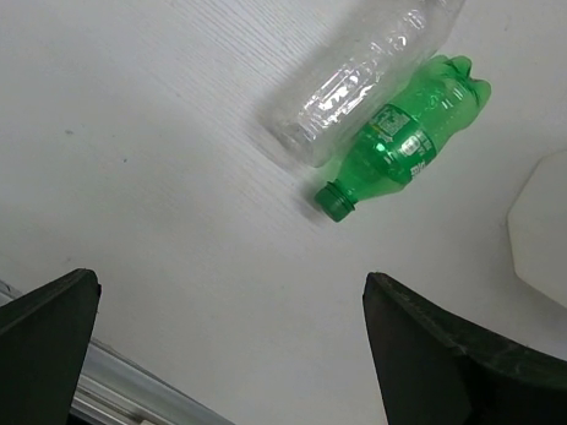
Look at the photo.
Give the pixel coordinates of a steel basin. Not in frame.
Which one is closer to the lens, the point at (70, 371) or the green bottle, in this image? point at (70, 371)
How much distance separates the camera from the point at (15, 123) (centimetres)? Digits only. 36.3
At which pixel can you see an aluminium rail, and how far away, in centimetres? (170, 390), 43.1 cm
